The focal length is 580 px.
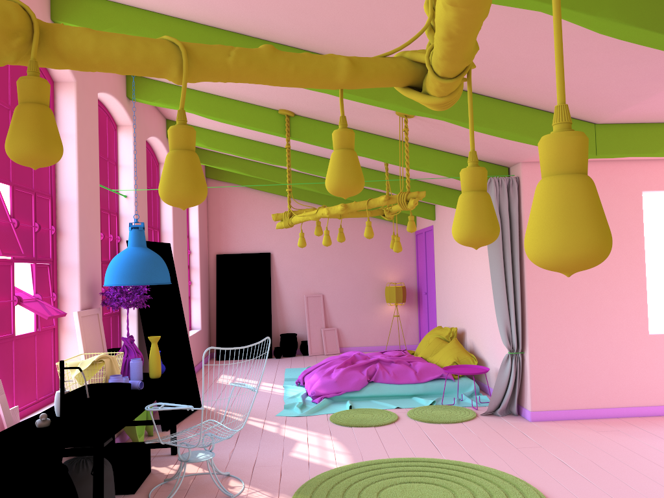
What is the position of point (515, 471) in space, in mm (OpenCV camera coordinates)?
(1572, 1842, 4916)

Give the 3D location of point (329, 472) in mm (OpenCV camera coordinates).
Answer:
(-25, 1835, 4869)

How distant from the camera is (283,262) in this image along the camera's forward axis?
1237 centimetres

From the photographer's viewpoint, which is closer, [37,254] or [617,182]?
[37,254]

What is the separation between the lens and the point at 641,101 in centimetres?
422

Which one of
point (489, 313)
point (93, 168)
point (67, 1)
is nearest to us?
point (67, 1)

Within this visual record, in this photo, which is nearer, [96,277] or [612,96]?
[612,96]

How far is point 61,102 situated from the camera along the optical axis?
16.8 feet

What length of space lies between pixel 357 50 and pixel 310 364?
7419 mm

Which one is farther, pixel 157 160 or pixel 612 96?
pixel 157 160

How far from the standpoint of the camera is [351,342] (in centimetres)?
1240

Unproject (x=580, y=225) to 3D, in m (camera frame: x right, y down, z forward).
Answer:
(0.29, -0.03, 0.67)

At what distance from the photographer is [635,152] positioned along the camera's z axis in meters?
4.87

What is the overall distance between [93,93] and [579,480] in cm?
556

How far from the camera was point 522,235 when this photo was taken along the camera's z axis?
21.5 feet

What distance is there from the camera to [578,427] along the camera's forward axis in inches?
243

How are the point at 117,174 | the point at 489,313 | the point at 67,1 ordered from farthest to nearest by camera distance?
the point at 489,313 → the point at 117,174 → the point at 67,1

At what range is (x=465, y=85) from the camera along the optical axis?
4703 millimetres

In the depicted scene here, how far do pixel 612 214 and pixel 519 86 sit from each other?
2.88 metres

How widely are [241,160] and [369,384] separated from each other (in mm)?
4892

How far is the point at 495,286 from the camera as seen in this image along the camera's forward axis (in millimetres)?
6635

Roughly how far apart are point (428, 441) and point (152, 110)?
5.54 metres

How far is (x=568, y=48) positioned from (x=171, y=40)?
3.21 metres
